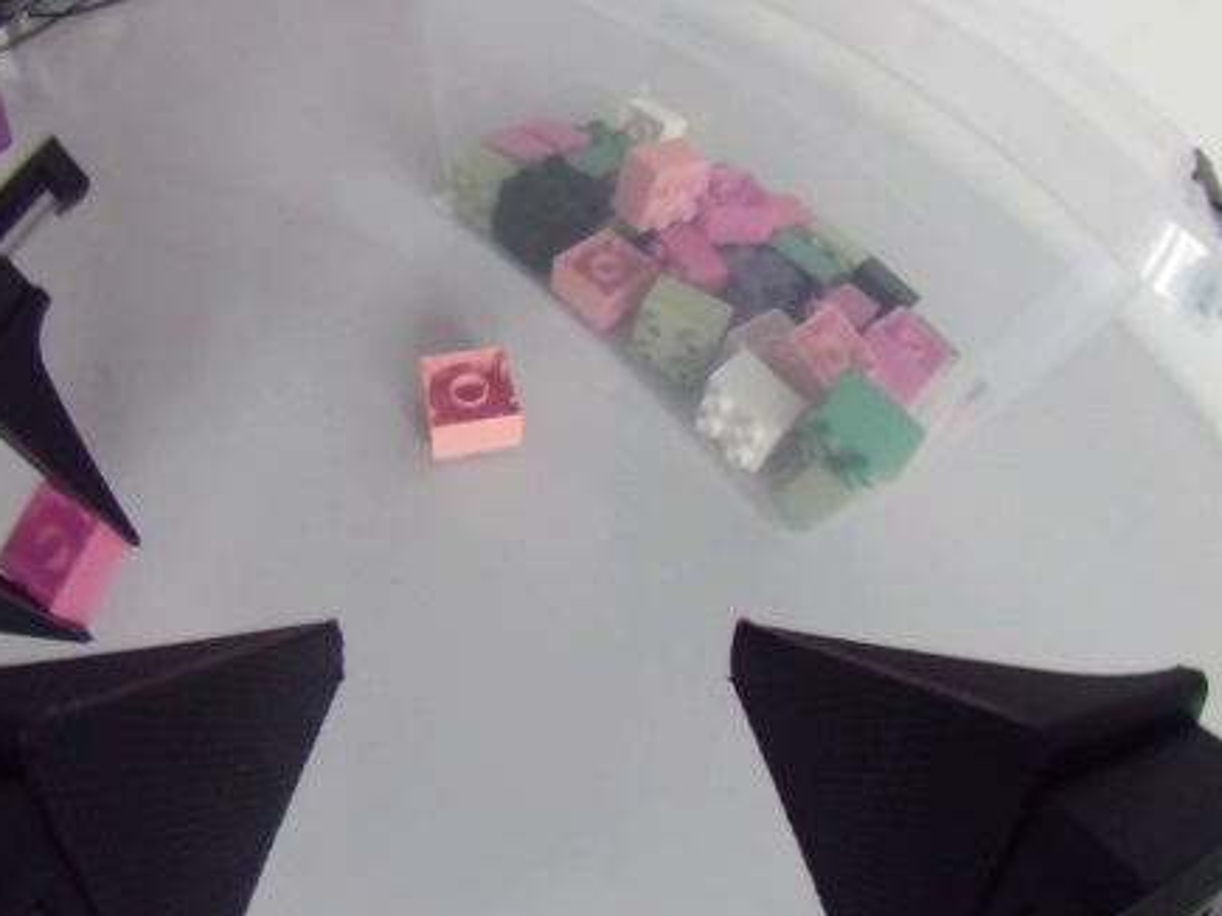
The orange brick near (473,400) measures 3.1 centimetres across.
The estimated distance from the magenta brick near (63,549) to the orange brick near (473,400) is 14.4 centimetres.
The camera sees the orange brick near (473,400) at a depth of 22.1 centimetres.
